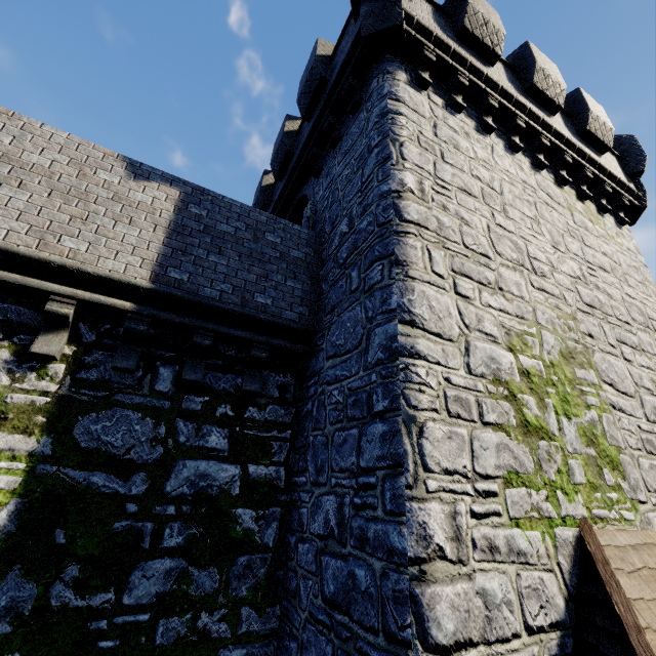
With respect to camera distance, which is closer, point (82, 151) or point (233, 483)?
point (233, 483)

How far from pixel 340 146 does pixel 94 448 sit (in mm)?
7964

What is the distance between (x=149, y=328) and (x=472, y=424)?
5.12 m

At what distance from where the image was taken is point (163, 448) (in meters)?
5.00

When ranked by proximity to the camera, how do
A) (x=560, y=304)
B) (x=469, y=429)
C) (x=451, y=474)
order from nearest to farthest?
(x=451, y=474) < (x=469, y=429) < (x=560, y=304)

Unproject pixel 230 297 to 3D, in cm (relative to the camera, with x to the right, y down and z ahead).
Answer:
(-176, -54, 591)

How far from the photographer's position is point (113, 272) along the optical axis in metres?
5.15

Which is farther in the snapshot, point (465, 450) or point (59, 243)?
point (59, 243)

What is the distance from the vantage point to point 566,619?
3576 mm

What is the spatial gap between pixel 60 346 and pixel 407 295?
502 centimetres

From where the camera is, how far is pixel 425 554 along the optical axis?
3.16m

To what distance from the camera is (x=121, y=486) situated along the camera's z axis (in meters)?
4.61

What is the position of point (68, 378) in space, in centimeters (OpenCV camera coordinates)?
(-379, 74, 479)

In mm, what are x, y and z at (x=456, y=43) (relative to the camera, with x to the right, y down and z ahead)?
(3081, -6812, 7855)

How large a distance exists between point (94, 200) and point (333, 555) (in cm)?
644

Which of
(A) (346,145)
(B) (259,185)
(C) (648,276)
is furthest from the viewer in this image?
(B) (259,185)

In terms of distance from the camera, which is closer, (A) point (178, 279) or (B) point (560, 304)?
(A) point (178, 279)

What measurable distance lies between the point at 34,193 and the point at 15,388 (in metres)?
2.98

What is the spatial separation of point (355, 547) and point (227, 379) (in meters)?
3.38

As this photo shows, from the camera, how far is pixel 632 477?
206 inches

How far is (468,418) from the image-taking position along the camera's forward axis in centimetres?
404

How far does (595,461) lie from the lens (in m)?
4.91

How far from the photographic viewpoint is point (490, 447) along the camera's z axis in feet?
13.2
